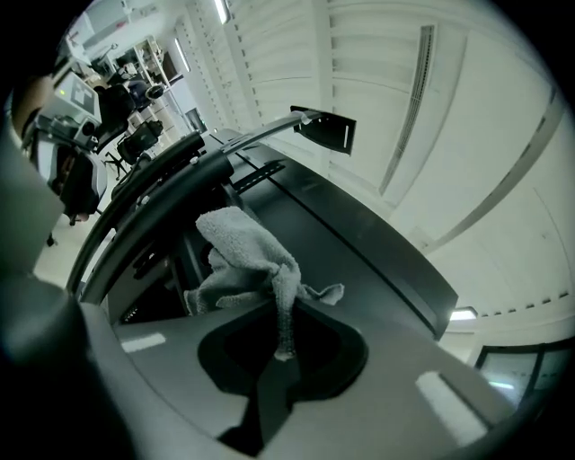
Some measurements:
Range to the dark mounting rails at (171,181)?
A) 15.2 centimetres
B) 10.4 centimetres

A

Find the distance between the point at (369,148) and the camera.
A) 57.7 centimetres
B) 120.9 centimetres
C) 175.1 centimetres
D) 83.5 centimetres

B

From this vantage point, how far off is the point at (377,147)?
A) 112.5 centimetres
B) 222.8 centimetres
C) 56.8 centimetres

A

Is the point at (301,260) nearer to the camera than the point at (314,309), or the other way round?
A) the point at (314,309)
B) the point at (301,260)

A

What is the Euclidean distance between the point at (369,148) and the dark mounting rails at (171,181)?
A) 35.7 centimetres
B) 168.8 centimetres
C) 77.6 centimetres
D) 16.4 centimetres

B

